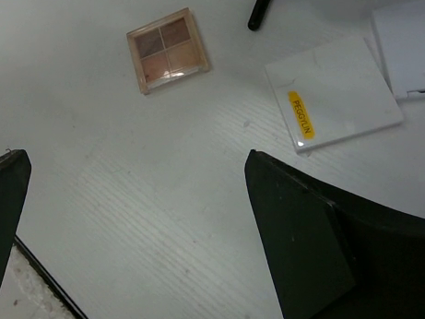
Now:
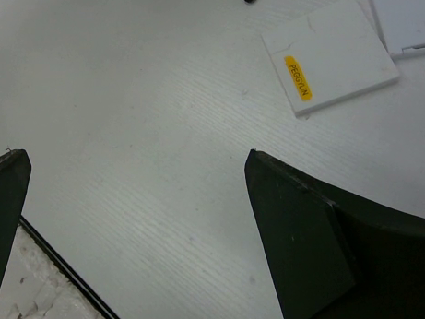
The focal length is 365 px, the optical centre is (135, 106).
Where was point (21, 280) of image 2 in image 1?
[15, 302]
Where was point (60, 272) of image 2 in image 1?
[54, 296]
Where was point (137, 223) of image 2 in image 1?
[134, 252]
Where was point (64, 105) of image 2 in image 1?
[62, 125]
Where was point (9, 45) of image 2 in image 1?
[7, 58]
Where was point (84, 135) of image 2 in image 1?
[82, 158]
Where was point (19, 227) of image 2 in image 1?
[14, 247]
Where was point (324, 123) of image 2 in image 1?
[326, 162]
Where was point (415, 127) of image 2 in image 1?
[416, 173]
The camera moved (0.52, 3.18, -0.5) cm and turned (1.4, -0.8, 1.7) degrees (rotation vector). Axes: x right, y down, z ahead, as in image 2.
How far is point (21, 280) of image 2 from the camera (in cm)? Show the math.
Same point in image 1: (15, 302)
Lens distortion: small
Corrected for the turn = (15, 302) rotated by (-1.4, 0.8, -1.7) degrees = (25, 316)
Shift in y = 316 - 280 = 36 px
Pixels from centre = 316 - 106 = 210 px
Depth = (focal length * move down - pixels from centre * move ahead) / shift = (365 * 3.18 - 210 * (-0.5)) / 36 = (1160.7 - (-105)) / 36 = 1265.7 / 36 = 35.2 cm
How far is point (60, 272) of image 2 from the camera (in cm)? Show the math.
Same point in image 1: (54, 296)
Lens distortion: small
Corrected for the turn = (54, 296) rotated by (-1.4, 0.8, -1.7) degrees = (64, 309)
Shift in y = 309 - 272 = 37 px
Pixels from centre = 309 - 106 = 203 px
Depth = (focal length * move down - pixels from centre * move ahead) / shift = (365 * 3.18 - 203 * (-0.5)) / 37 = (1160.7 - (-101.5)) / 37 = 1262.2 / 37 = 34.1 cm
